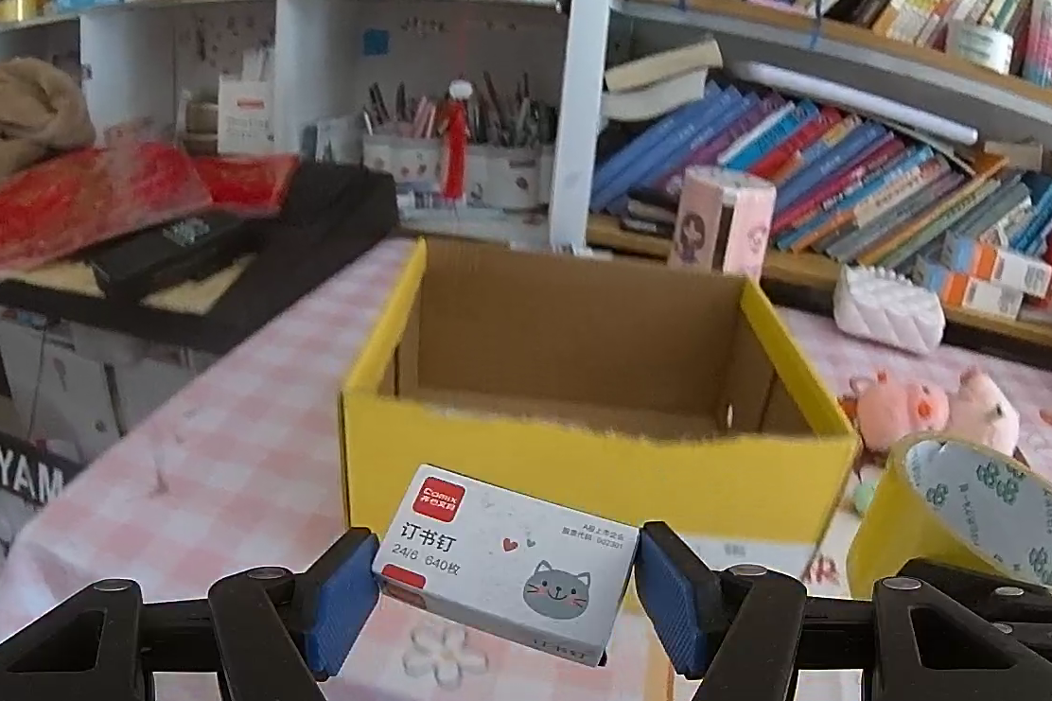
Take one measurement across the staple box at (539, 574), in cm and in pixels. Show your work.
Actual size: about 4.8 cm
Edges: (388, 529), (622, 599)
Size in pixels = sqrt((622 - 388)^2 + (599 - 529)^2) = 244 px
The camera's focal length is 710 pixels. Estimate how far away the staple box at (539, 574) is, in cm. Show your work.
Depth = focal length * actual size / size in pixels = 710 * 4.8 / 244 = 14.0 cm
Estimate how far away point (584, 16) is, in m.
0.68
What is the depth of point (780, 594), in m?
0.09
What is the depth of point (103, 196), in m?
0.75
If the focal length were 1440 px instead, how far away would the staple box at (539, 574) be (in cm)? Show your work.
Depth = focal length * actual size / size in pixels = 1440 * 4.8 / 244 = 28.3 cm
